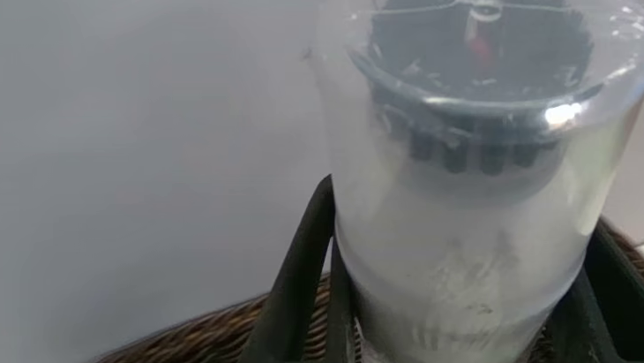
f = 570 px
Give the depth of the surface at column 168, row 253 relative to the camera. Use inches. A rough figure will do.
10 in

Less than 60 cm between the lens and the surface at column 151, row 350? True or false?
True

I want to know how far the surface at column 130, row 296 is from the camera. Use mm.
263 mm

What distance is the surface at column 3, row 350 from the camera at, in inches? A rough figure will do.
10 in

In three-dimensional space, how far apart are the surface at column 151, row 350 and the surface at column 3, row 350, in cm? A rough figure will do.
6 cm

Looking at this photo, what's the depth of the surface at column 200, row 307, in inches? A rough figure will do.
11 in

